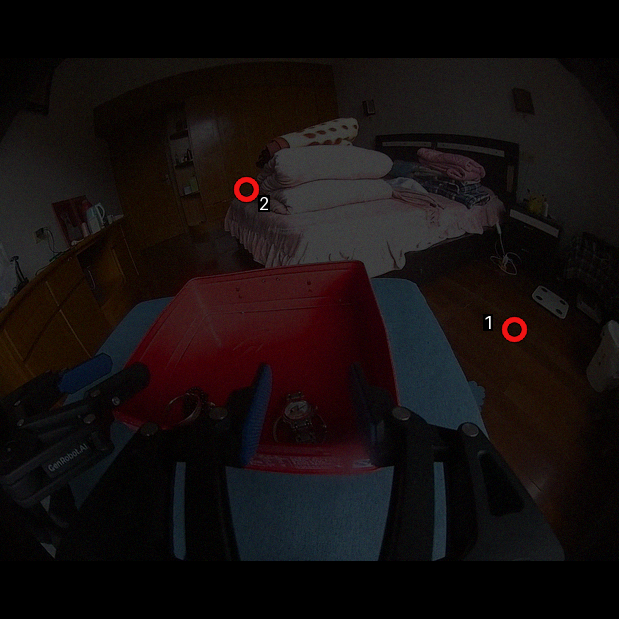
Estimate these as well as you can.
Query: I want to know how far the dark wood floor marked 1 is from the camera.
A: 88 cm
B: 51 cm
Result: A
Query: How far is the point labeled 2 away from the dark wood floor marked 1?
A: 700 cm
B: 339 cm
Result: B
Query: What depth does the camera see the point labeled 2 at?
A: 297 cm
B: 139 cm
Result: A
